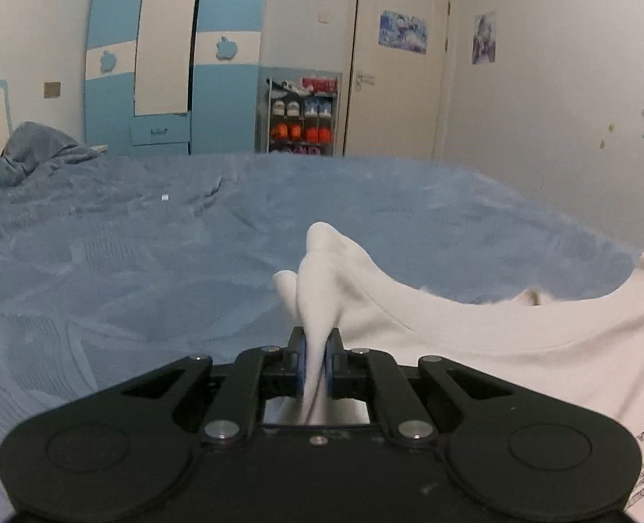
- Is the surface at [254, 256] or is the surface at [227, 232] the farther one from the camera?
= surface at [227, 232]
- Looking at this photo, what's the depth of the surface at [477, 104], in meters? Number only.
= 1.961
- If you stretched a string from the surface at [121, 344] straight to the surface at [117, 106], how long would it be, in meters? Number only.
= 2.055
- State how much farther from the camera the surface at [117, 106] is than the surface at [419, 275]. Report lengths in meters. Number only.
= 1.232
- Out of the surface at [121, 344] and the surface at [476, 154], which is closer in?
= surface at [121, 344]
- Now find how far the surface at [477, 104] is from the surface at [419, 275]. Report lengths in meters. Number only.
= 2.148
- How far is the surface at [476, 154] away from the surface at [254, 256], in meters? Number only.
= 2.121
